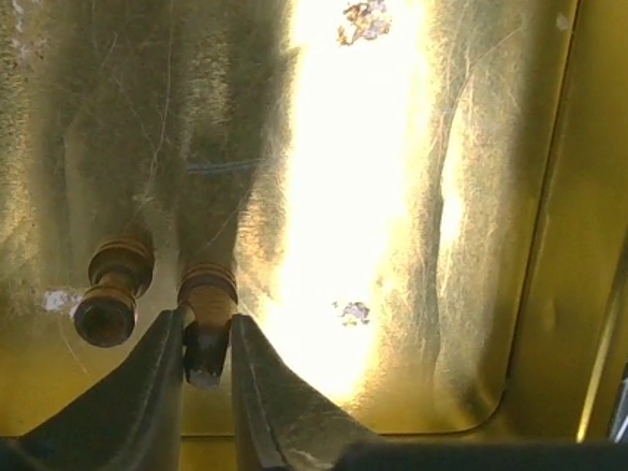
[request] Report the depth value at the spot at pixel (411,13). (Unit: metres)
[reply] About 0.149 m
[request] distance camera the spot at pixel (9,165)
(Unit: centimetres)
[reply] About 14.9 cm
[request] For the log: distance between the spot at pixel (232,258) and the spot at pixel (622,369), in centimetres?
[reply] About 9.1 cm
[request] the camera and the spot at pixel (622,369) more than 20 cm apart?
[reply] No
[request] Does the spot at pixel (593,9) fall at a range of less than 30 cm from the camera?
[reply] Yes
